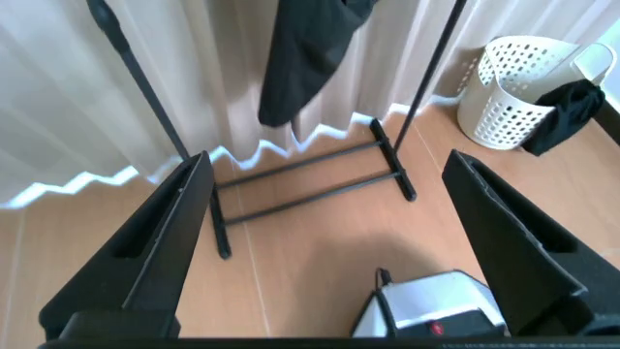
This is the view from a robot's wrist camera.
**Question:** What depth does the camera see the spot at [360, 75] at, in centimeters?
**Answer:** 121.8 cm.

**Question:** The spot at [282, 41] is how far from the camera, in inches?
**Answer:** 19.0 in.

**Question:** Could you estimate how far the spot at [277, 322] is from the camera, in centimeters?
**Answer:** 104.5 cm.

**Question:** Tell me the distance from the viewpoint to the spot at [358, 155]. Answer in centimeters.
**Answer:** 138.4 cm.

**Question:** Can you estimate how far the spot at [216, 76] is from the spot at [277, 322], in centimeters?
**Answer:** 81.4 cm.

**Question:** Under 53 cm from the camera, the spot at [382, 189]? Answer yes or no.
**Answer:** No.

